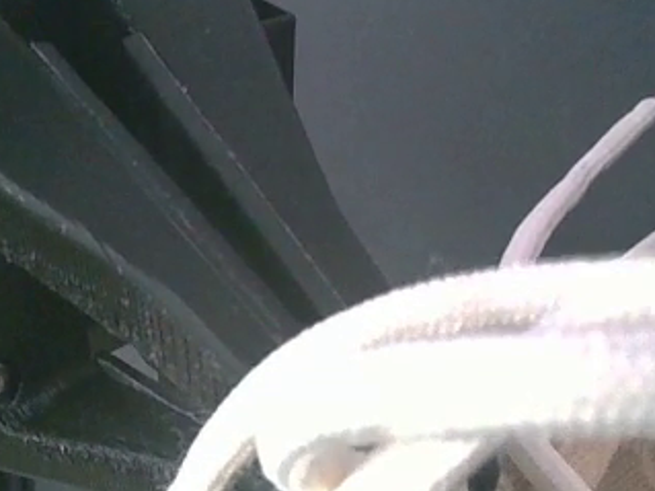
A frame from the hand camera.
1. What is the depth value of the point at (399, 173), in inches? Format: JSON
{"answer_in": 9.9}
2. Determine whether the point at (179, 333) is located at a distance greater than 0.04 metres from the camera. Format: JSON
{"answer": true}
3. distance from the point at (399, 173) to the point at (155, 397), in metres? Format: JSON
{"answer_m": 0.159}
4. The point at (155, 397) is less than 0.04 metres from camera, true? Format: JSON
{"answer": false}
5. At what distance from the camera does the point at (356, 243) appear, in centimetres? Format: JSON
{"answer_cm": 8.5}
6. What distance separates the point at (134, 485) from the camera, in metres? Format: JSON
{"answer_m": 0.098}
